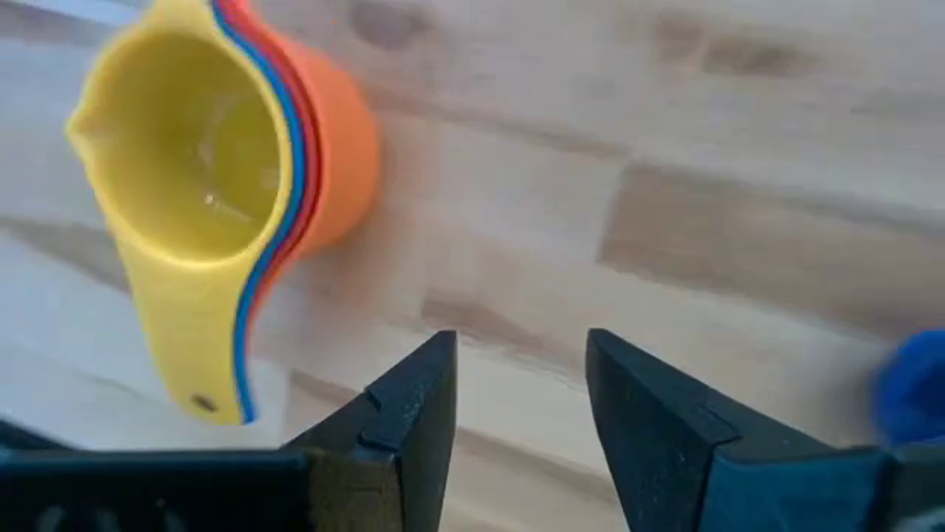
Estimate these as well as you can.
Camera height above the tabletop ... 185 mm
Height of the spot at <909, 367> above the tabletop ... 19 mm
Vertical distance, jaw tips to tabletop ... 83 mm
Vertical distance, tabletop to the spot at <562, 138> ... 0 mm
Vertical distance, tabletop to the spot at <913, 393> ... 19 mm
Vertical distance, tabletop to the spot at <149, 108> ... 51 mm
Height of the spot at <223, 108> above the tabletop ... 34 mm
